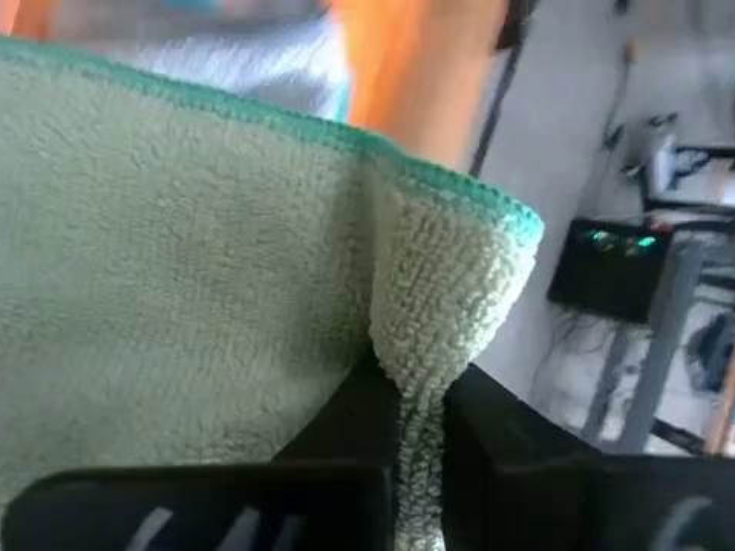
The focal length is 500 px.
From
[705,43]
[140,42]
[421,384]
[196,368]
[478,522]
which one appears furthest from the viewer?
[705,43]

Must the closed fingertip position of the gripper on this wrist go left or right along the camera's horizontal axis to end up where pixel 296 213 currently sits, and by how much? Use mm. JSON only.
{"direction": "left", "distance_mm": 26}

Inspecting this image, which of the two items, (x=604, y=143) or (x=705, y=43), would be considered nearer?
(x=604, y=143)

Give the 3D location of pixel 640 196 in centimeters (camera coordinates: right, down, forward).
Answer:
(173.4, -50.0, 314.3)

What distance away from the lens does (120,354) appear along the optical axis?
11.1 centimetres

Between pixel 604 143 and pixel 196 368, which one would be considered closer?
pixel 196 368

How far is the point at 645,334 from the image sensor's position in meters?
2.774

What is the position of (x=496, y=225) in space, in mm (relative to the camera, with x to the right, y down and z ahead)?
(22, -9, 86)

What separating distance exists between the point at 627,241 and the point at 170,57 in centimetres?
274.1

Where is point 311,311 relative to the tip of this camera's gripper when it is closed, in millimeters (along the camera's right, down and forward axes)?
(-23, -11, 3)

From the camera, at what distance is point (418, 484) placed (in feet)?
0.275

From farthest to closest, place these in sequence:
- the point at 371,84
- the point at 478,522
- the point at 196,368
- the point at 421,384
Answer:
1. the point at 371,84
2. the point at 196,368
3. the point at 421,384
4. the point at 478,522

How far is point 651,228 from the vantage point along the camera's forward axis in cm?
251.4

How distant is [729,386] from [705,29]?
2.614 metres

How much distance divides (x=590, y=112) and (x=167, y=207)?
2.723m

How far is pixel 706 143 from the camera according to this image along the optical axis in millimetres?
4102

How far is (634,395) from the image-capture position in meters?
2.586

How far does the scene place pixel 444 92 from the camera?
259 mm

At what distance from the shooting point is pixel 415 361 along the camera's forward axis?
0.091 m

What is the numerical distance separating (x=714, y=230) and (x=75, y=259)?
2.921m

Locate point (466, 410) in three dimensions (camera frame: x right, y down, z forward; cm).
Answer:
(1.4, 2.0, 7.2)

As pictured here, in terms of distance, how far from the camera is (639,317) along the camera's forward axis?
2505 mm

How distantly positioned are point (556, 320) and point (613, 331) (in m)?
0.446

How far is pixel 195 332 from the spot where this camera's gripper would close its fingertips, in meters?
0.050

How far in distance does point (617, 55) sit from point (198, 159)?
2963 millimetres

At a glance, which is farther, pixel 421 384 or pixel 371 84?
pixel 371 84

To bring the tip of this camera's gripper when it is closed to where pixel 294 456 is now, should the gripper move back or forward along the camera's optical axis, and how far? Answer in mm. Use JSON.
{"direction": "back", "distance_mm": 51}
